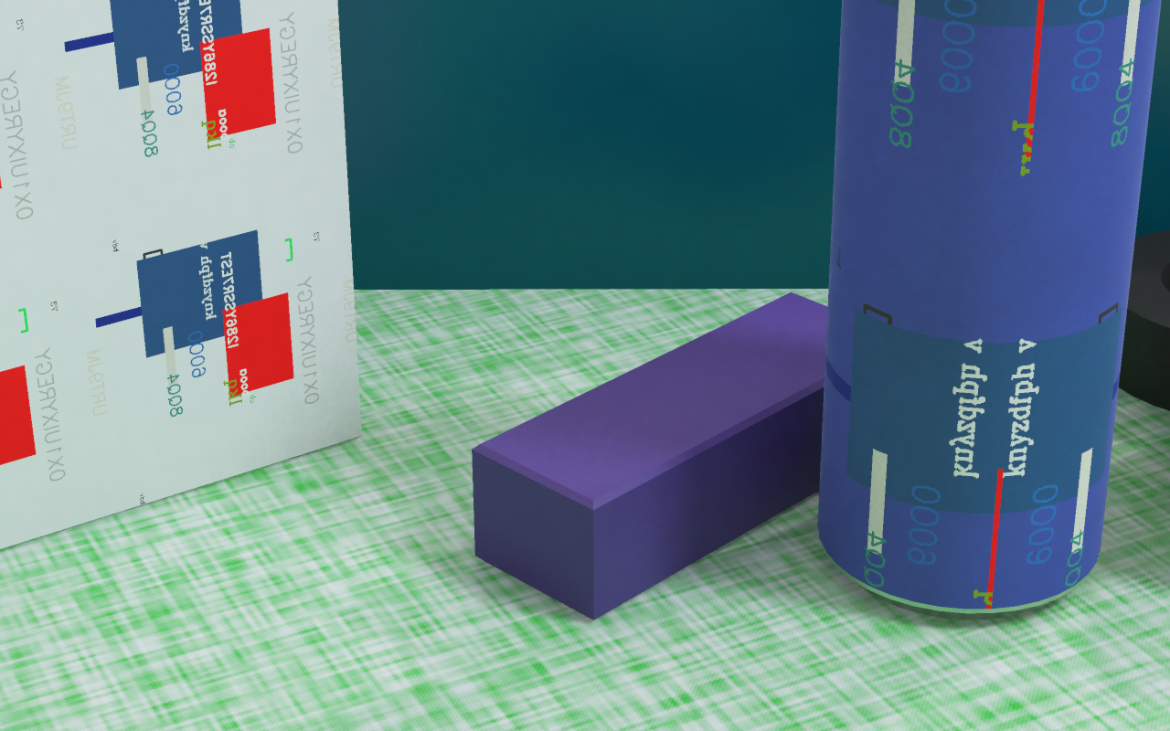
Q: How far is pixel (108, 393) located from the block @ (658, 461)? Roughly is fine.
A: 11 centimeters
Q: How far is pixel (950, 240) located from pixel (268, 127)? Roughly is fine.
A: 14 centimeters
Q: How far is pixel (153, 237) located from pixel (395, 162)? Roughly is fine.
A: 10 centimeters
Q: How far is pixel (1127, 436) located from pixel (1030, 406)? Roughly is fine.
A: 9 centimeters
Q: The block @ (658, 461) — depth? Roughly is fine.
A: 44 centimeters
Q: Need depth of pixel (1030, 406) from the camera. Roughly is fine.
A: 41 centimeters
